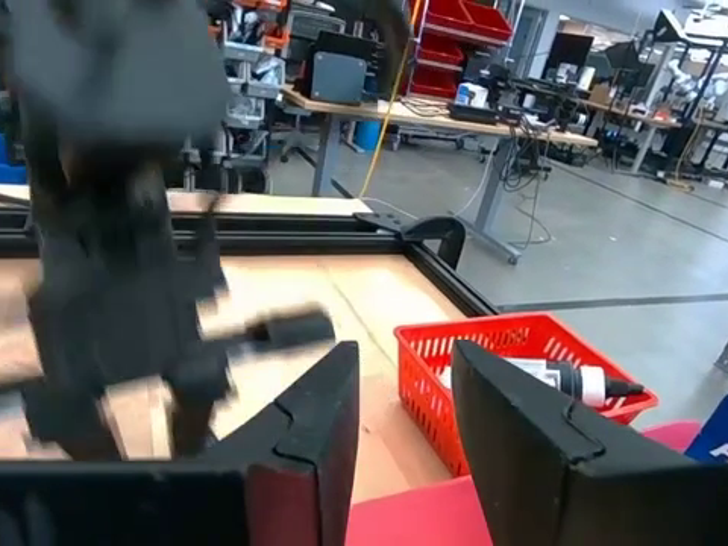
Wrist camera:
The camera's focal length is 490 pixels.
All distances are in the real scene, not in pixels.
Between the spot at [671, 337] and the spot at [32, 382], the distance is 2.83 m.
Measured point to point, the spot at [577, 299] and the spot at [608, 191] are 3.01 m apart.
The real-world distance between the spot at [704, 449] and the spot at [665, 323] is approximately 2.75 m.
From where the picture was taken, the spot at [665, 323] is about 2.58 m away.
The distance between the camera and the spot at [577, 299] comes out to 2.64 m.
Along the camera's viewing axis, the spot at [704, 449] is 0.24 m out.
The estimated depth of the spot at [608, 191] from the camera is 5.11 m.
